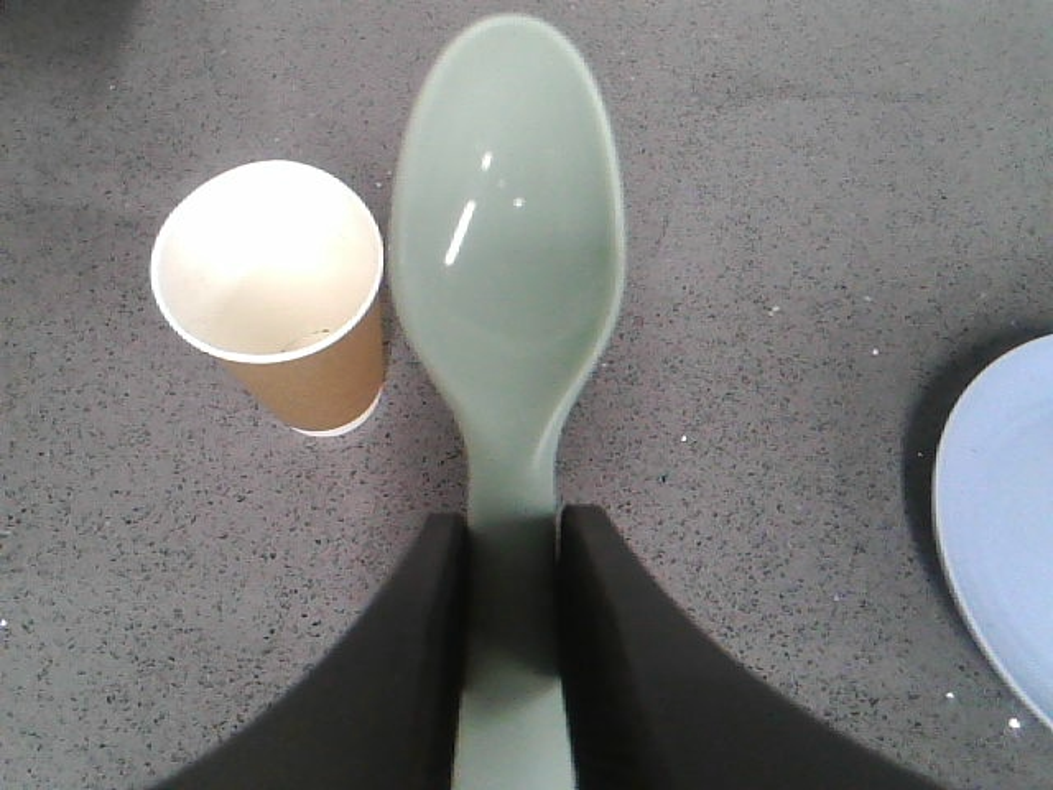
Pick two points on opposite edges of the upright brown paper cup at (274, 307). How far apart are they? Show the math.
Real span ≈ 8.5 cm
Edges: (225, 368), (363, 202)
Apparent span = √((363 - 225)² + (368 - 202)²) = 216 px
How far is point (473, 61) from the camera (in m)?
0.14
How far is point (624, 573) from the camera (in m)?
0.10
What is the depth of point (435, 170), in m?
0.13
